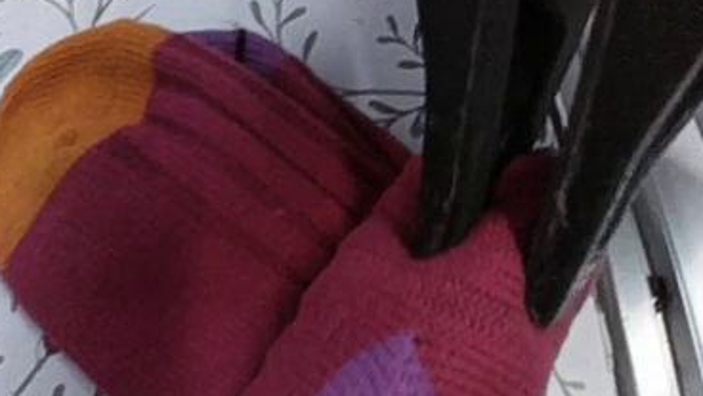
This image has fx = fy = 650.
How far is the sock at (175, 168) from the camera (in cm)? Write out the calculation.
Physical size ≈ 7.2 cm
Edges: (52, 342), (246, 69)
Apparent size = √((246 − 52)² + (342 − 69)²) = 335 px
Distance from the camera = focal length × physical size ÷ apparent size = 650 × 7.2 ÷ 335 = 14.0 cm
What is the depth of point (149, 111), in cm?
13.7
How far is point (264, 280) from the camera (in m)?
0.12
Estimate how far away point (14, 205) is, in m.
0.14
